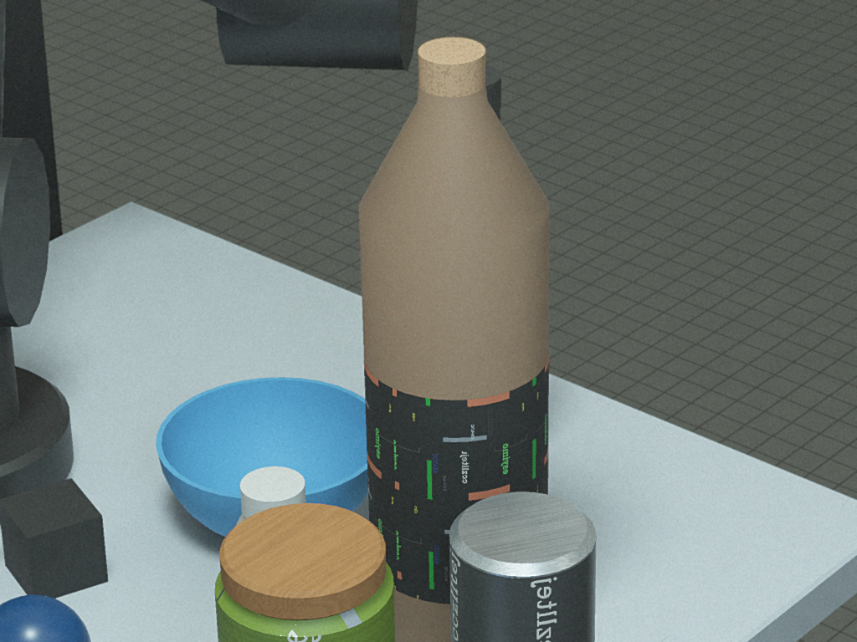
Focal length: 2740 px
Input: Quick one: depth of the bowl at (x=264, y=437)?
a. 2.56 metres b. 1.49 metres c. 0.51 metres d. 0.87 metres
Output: b
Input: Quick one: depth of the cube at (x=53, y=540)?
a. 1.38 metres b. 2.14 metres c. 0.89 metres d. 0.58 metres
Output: a
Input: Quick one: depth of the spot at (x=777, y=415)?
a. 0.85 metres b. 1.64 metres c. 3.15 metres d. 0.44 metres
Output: c
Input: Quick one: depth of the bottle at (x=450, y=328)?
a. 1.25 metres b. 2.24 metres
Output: a
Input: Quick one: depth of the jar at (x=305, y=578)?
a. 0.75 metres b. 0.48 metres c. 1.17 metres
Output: c
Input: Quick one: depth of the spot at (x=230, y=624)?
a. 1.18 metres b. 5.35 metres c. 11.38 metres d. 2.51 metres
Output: a
